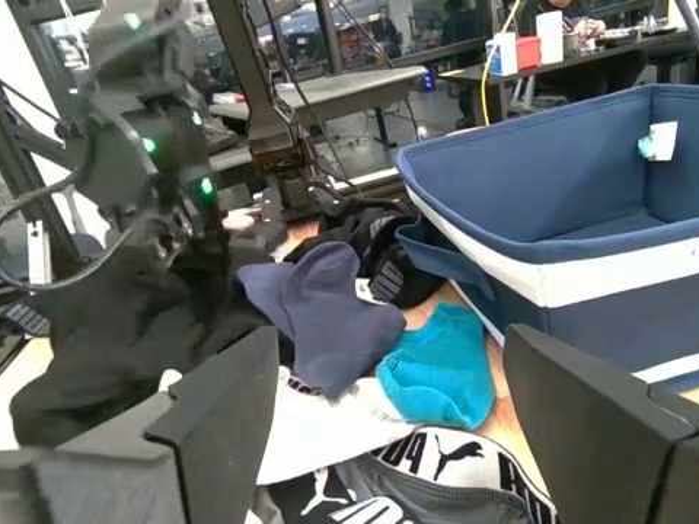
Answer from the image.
1. Would you say the point at column 257, row 26 or the bright blue cloth @ column 440, row 366 is farther from the camera? Tell me briefly.
The point at column 257, row 26, by depth.
2. Who is nearer to the camera, the point at column 38, row 187 or the point at column 626, row 134? Use a full sentence.
The point at column 626, row 134 is closer to the camera.
3. Depth order question: does the point at column 500, row 192 come after the point at column 485, row 488 going away from the camera? Reply YES or NO.
YES.
4. Camera-to-point at column 219, row 29 range? No need to be exact. Tell me briefly.
Approximately 612 mm.
